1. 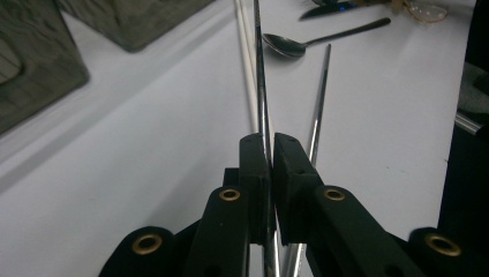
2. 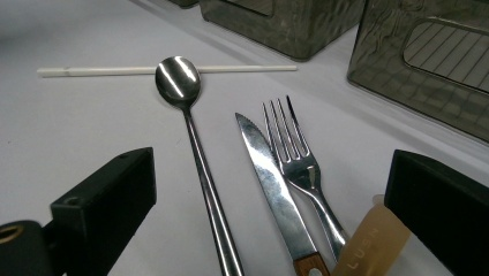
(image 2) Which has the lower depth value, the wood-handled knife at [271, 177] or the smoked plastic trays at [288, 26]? the wood-handled knife
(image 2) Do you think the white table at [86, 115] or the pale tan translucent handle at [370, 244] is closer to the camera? the pale tan translucent handle
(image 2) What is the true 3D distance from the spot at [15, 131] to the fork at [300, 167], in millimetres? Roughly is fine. 222 millimeters
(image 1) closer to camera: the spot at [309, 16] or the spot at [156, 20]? the spot at [156, 20]
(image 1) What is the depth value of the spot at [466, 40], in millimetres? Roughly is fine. 303 millimeters
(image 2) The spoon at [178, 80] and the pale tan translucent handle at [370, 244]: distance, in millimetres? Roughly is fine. 170 millimeters
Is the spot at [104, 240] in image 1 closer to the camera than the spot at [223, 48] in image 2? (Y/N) Y
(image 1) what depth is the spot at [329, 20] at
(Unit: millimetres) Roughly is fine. 277 millimeters
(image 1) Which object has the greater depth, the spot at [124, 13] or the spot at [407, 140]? the spot at [407, 140]
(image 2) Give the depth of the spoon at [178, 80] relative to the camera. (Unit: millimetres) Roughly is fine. 202 millimeters
